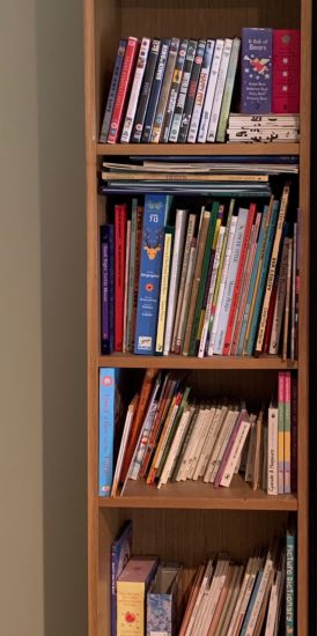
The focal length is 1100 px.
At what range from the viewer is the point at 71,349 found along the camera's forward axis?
7.73 ft

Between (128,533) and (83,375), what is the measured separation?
346 millimetres

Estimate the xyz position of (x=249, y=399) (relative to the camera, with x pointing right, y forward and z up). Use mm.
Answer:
(187, 2261, -167)

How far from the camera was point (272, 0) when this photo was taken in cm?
219

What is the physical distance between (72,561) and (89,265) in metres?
0.75

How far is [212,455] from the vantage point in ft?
6.80

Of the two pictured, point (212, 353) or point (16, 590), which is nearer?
point (212, 353)

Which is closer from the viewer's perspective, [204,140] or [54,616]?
[204,140]

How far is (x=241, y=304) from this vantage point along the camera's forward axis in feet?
6.52

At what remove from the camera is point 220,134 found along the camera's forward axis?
6.38 ft

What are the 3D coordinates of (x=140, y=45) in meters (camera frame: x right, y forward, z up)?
(-0.03, 1.95, 0.49)

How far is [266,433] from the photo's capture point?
6.74ft

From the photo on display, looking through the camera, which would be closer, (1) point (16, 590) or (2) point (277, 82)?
(2) point (277, 82)

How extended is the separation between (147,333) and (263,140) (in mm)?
405

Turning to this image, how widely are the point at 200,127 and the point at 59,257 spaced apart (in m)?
0.53

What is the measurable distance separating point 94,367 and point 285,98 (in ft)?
1.94

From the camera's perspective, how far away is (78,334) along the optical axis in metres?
2.35

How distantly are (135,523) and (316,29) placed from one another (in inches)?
42.1

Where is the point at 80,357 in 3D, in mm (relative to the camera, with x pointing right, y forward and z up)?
(-166, 2359, -84)

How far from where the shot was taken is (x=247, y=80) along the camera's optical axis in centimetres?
195

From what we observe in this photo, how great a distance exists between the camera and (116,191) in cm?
198
